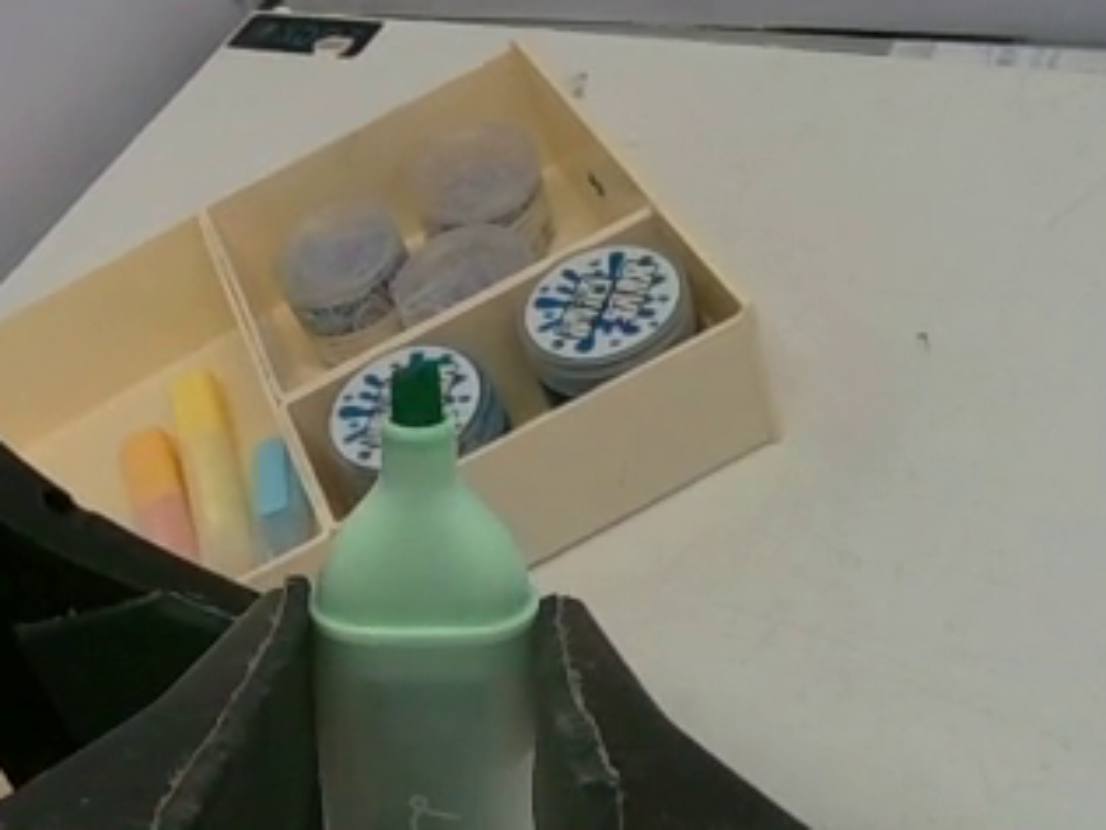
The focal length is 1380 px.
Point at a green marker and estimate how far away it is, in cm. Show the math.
Position in the image: (425, 600)
Edge pixels: (320, 646), (526, 646)
Apparent size = 526 - 320 = 206 px
True size ≈ 2.0 cm
Depth = focal length · true size / apparent size = 1380 · 2.0 / 206 = 13.4 cm
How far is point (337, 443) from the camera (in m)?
0.50
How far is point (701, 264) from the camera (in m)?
0.50
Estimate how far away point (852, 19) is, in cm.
69.5
